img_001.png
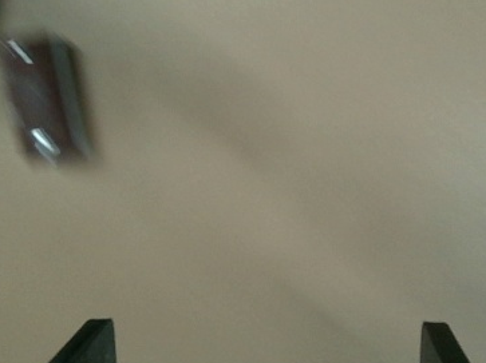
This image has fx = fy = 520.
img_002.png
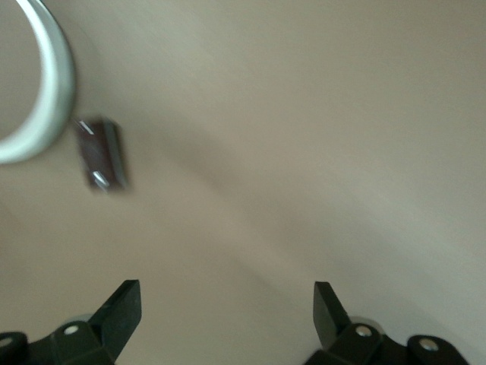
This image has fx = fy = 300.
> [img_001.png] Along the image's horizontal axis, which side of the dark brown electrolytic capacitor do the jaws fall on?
right
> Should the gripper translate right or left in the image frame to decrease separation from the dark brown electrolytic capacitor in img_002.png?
left
